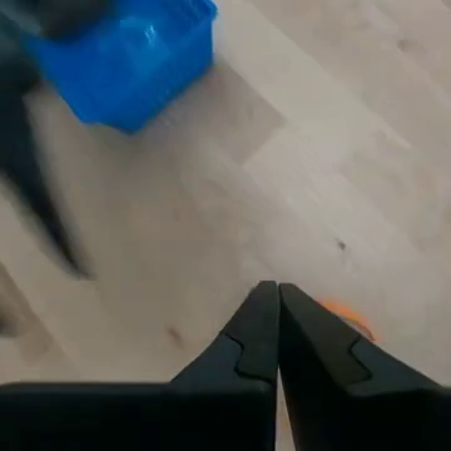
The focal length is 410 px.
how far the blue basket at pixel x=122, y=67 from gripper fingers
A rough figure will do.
21 cm.
